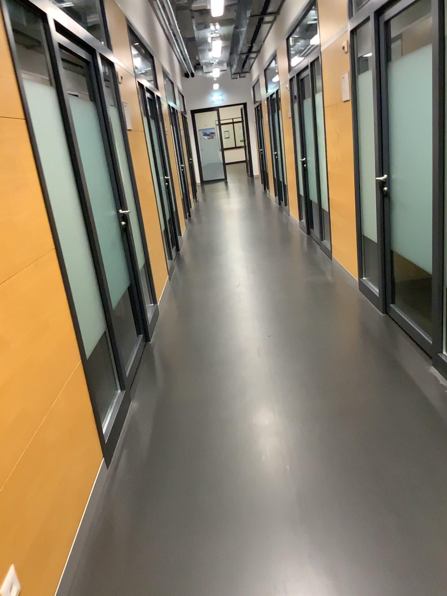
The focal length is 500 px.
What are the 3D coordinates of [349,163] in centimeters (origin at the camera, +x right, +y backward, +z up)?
(108, -422, 109)

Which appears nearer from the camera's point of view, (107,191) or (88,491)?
(88,491)

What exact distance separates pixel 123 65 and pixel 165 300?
2063 millimetres

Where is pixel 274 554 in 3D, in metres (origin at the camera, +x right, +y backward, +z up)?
(0.18, -1.74, -0.92)

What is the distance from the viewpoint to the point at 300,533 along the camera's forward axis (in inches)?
71.5

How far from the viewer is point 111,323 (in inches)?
144

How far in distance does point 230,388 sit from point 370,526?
4.12ft

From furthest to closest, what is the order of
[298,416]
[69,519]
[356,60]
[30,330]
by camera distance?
1. [356,60]
2. [298,416]
3. [69,519]
4. [30,330]

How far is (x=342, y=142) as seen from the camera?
4305mm

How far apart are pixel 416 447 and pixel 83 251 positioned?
71.9 inches

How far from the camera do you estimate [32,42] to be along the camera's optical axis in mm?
3953

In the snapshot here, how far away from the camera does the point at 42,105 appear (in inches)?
83.3

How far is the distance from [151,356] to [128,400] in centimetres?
62

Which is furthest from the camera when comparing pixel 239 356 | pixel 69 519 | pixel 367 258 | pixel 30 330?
pixel 367 258

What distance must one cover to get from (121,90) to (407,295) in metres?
2.81

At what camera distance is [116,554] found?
1.83 m

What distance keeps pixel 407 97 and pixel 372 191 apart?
82 centimetres

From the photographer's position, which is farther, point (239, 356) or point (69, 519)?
point (239, 356)

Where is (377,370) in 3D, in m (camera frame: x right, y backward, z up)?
(0.91, -2.92, -0.46)

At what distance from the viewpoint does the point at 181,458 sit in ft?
7.68

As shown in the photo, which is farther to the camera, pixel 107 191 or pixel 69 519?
pixel 107 191

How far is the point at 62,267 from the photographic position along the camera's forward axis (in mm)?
2105

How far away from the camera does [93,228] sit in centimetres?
264
